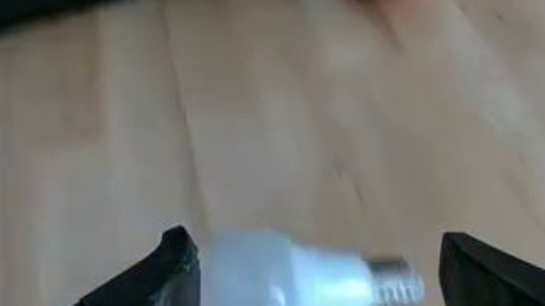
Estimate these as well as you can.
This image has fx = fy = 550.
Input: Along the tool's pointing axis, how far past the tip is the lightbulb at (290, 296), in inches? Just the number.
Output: 2.9
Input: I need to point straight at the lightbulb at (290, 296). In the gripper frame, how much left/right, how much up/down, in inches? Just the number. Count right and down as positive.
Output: [-0.2, 2.4]
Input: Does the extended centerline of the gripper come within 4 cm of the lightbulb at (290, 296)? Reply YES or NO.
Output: NO
